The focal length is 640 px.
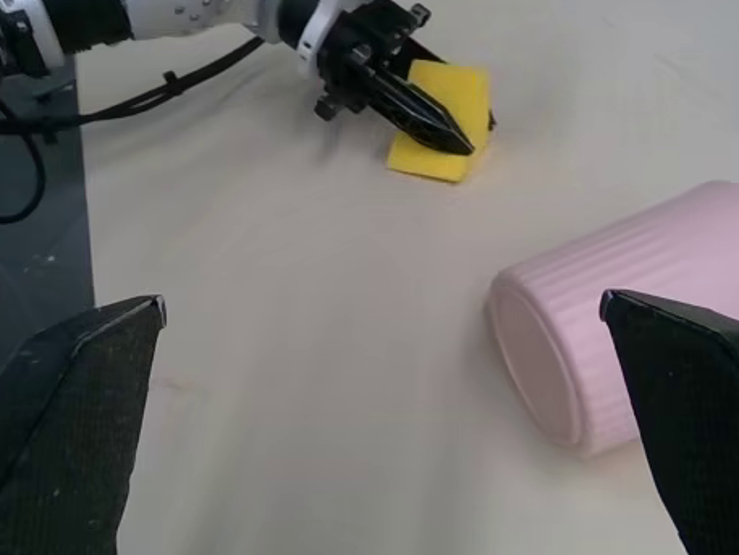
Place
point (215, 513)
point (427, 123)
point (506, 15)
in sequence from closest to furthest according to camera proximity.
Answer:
point (215, 513) < point (427, 123) < point (506, 15)

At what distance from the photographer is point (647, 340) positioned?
0.300ft

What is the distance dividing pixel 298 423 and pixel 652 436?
0.208 m

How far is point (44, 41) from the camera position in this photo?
32.3cm

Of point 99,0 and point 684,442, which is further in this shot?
point 99,0

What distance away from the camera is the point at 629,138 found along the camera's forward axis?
0.372 meters

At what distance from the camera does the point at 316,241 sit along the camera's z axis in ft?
1.176

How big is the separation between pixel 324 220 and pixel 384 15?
0.391 feet

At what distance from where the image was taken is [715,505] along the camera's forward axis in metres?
0.075

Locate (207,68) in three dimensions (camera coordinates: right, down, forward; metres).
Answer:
(-0.113, -0.146, 0.438)

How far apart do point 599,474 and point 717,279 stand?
8.4cm

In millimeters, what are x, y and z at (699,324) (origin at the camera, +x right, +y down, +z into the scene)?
(41, 6, 80)

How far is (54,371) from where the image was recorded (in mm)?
70

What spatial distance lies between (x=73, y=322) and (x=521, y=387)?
197mm

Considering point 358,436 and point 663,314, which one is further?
point 358,436

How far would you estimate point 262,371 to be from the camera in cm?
30.3

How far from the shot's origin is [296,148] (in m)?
0.415

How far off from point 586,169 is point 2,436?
349 mm

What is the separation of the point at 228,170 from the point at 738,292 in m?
0.301

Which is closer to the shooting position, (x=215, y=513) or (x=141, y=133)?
(x=215, y=513)

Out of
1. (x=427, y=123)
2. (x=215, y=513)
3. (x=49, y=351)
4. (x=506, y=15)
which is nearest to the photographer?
(x=49, y=351)

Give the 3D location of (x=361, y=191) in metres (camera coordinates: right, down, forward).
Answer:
(-0.005, -0.051, 0.380)

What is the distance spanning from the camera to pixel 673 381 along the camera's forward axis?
3.33 inches
